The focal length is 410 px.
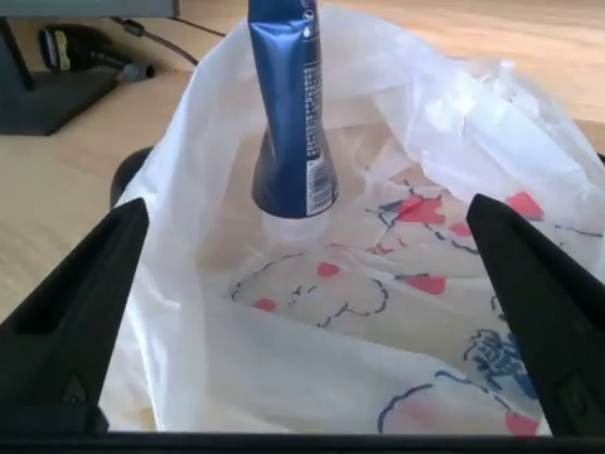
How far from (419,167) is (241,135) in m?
0.147

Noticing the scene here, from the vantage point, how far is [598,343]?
75 millimetres

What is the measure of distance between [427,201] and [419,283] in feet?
0.281

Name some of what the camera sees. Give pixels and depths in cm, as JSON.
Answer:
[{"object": "blue tube", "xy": [289, 114], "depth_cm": 21.2}, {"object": "bag", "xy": [409, 290], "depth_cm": 24.6}]

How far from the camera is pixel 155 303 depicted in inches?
6.55

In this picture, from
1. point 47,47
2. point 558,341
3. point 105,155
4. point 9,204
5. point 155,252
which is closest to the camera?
point 558,341

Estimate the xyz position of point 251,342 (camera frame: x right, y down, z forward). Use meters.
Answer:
(-0.027, 0.059, 0.209)

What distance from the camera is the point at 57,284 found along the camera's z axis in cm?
8.1

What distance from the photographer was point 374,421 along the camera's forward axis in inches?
6.98

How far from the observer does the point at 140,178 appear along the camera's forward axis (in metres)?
0.204

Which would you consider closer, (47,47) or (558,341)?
(558,341)

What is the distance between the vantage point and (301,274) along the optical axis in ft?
0.842

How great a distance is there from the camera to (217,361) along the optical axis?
192 millimetres

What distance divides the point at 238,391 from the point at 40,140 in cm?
39.4

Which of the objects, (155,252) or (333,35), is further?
(333,35)

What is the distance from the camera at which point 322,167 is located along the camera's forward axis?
241mm

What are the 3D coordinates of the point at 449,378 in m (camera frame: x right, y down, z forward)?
(0.067, 0.070, 0.194)

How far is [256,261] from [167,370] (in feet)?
0.381
